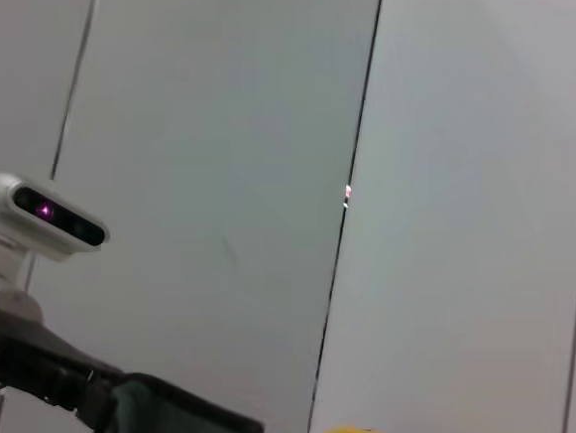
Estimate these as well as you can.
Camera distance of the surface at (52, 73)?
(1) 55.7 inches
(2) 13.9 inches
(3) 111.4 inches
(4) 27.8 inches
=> (4) 27.8 inches
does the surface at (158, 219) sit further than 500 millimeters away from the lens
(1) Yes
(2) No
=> (1) Yes
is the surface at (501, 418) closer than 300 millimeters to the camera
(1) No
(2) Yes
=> (1) No
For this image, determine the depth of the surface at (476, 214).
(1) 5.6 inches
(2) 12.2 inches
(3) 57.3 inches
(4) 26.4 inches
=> (4) 26.4 inches
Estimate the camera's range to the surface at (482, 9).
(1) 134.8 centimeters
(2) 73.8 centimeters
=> (2) 73.8 centimeters
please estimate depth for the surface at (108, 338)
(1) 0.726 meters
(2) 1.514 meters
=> (1) 0.726 meters
